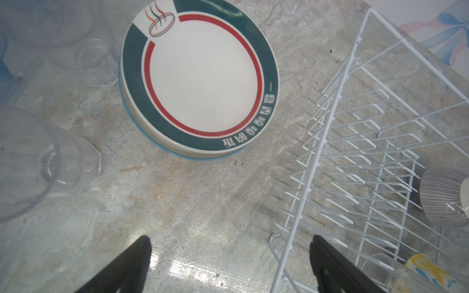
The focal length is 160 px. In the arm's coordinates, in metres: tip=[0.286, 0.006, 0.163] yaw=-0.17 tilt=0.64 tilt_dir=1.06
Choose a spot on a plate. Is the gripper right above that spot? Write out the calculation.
Plate: pixel (199, 72)
Spot straight below the gripper: (204, 202)
Offset right in the image ≈ -0.013 m
Offset up in the image ≈ 0.168 m
Image right, in the arm's axes = (cos(yaw), sin(yaw)) = (cos(-0.17), sin(-0.17)) = (0.986, -0.169)
Image up, in the arm's axes = (-sin(yaw), cos(yaw)) = (0.169, 0.986)
Move = offset right × image right + offset up × image up = -0.013 × (0.986, -0.169) + 0.168 × (0.169, 0.986) = (0.016, 0.168) m
Target = tip + move = (0.286, 0.006) + (0.016, 0.168) = (0.302, 0.174) m
Distance to move = √(0.016² + 0.168²) = 0.169 m
Lined up (within 0.02 m)? 0.169 ≥ 0.02, so no
